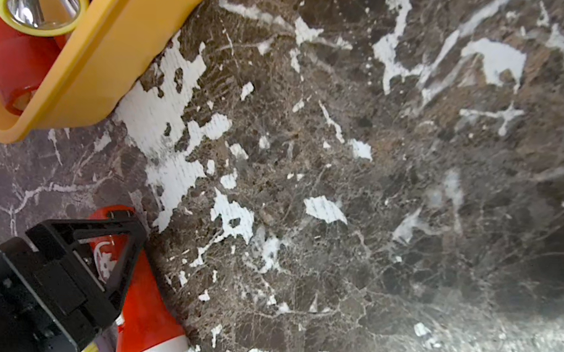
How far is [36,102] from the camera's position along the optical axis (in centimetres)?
27.3

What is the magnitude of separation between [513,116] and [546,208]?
3.5 centimetres

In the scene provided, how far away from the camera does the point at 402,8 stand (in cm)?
18.7

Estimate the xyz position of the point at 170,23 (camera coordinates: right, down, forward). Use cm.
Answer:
(-6.3, -7.9, 25.5)

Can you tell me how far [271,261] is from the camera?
8.87 inches

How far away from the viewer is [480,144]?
0.165m

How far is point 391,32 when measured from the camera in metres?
0.190

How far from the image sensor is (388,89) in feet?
0.623

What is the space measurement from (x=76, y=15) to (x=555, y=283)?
0.302 metres

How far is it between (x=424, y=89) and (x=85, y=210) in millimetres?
268

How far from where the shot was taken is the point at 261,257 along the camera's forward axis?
9.04 inches

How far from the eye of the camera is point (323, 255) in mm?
207

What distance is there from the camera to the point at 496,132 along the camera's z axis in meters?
0.162

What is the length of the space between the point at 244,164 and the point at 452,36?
0.121 meters

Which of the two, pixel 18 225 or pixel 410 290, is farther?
pixel 18 225

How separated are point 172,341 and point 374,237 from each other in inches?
6.32

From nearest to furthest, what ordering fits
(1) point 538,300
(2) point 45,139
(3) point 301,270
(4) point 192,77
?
(1) point 538,300 < (3) point 301,270 < (4) point 192,77 < (2) point 45,139

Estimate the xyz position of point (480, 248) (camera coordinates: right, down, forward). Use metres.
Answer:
(0.082, 0.028, 0.163)

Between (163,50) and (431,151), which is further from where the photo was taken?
(163,50)

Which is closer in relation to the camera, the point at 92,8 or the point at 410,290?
the point at 410,290

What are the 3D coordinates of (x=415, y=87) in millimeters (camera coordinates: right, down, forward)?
(59, -35, 183)

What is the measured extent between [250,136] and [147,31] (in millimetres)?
82

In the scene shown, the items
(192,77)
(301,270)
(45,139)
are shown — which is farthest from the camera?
(45,139)
